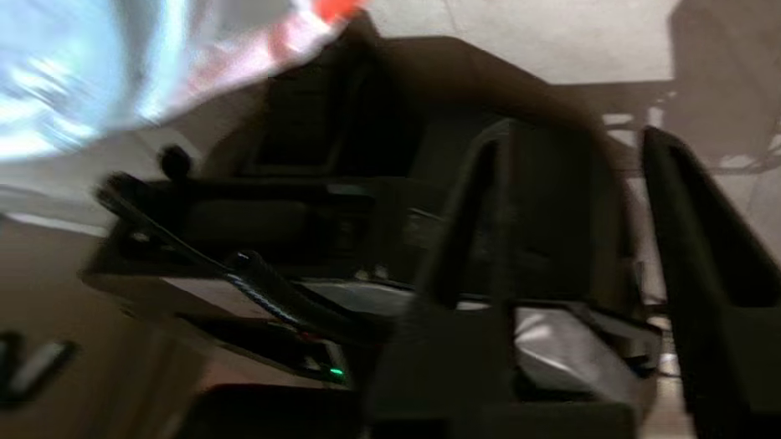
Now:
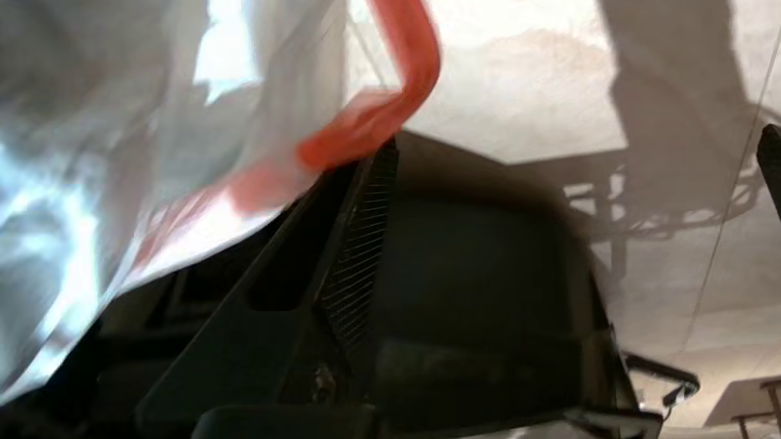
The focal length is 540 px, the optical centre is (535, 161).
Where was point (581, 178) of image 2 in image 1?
[621, 108]
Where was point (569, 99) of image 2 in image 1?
[613, 23]
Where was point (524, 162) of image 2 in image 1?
[567, 85]
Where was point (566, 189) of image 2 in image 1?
[605, 117]
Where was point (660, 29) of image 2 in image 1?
out of view
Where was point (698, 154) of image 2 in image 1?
[738, 95]
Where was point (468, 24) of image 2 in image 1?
out of view
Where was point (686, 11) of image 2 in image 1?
out of view
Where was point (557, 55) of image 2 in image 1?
out of view
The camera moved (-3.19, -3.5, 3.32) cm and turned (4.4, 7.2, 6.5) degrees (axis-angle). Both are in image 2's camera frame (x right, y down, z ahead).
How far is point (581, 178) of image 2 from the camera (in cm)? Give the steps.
In image 1: (621, 108)
Lens distortion: small
Without the rotation = (621, 108) rotated by (-4.4, -7.2, -6.5) degrees = (548, 145)
Disparity in x = 548 − 581 = -33 px
Pixels from centre = 548 − 535 = 13 px
Depth = (focal length × move right − pixels from centre × move ahead) ÷ disparity = (540 × (-3.19) − 13 × 3.32) ÷ (-33) = (-1722.6 − 43.16) ÷ (-33) = -1765.76 ÷ (-33) = 53.5 cm
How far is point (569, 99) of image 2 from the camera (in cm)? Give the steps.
In image 1: (613, 23)
Lens distortion: small
Without the rotation = (613, 23) rotated by (-4.4, -7.2, -6.5) degrees = (531, 63)
Disparity in x = 531 − 569 = -38 px
Pixels from centre = 531 − 535 = -4 px
Depth = (focal length × move right − pixels from centre × move ahead) ÷ disparity = (540 × (-3.19) − (-4) × 3.32) ÷ (-38) = (-1722.6 − (-13.28)) ÷ (-38) = -1709.32 ÷ (-38) = 45.0 cm
